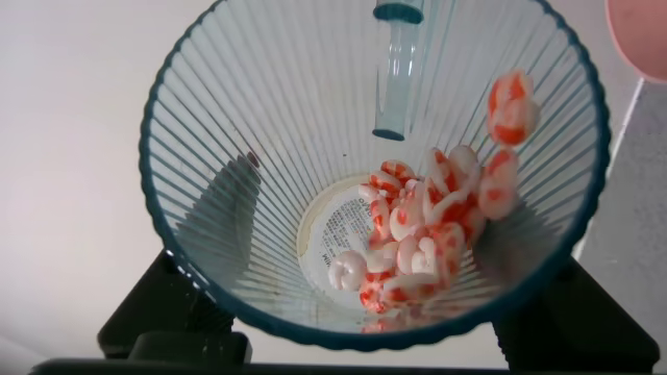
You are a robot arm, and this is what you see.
Operator: How far away from the viewer does the point at (45,127) sit in mm? Roughly is fine.
Robot: 387 millimeters
Operator: In terms of depth, which comes first from the camera: the point at (638,48) or the point at (659,128)?
Robot: the point at (638,48)
Operator: In this picture, how far from the camera is the point at (112,32) in mm? Roughly is fine.
Robot: 349 millimeters
Operator: the depth at the point at (666,155) in mm? Roughly is fine.
Robot: 305 millimeters
